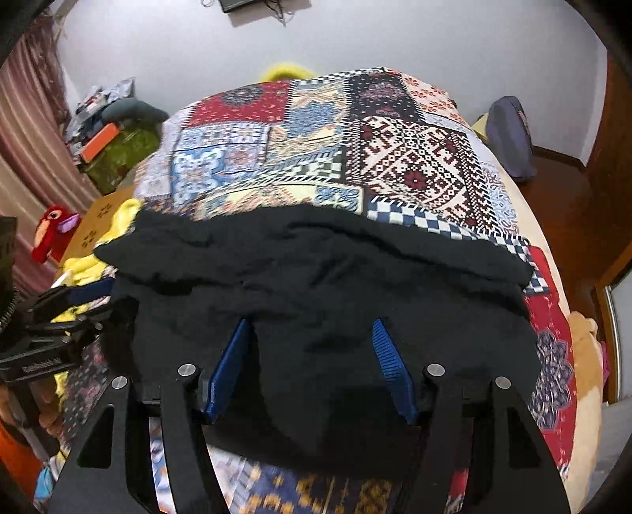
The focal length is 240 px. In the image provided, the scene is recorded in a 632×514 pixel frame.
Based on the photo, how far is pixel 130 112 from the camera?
3.203 ft

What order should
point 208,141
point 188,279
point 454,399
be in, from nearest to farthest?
point 454,399, point 188,279, point 208,141

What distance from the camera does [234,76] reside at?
1026 millimetres

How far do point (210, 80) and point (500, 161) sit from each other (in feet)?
5.35

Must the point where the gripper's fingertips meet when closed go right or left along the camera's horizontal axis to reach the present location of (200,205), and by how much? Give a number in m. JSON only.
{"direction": "left", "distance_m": 0.170}

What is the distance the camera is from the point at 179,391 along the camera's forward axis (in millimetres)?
63

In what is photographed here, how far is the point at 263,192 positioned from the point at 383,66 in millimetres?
1150

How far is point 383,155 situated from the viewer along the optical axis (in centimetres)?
34.0

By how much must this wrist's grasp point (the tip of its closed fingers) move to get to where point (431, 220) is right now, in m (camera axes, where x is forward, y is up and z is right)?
(0.127, 0.084, 0.142)

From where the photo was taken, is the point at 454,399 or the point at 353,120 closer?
the point at 454,399

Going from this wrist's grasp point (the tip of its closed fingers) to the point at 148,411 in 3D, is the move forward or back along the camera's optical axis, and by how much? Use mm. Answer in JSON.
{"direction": "back", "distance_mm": 70}

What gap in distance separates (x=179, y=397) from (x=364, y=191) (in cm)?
27.8

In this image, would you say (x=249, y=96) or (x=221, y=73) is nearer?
(x=249, y=96)

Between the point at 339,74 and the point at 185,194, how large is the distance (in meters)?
0.50

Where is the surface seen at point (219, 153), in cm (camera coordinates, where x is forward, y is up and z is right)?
(44.5, 22.3, -18.6)

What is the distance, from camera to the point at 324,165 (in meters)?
0.35

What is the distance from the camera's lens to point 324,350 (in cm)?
14.0

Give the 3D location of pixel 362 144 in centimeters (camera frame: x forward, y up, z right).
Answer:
(34.4, 18.2, 8.5)

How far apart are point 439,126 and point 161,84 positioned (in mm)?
1611

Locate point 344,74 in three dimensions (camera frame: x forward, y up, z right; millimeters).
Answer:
(505, 497, 96)

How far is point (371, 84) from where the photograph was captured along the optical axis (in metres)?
0.44

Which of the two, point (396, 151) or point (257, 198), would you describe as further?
point (396, 151)

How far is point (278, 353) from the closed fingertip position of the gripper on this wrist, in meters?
0.03

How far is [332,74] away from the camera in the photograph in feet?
1.71

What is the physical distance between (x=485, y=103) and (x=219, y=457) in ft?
5.40

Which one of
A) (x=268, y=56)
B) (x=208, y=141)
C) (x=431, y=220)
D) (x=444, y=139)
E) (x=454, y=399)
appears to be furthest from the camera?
(x=268, y=56)

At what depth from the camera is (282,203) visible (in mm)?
280
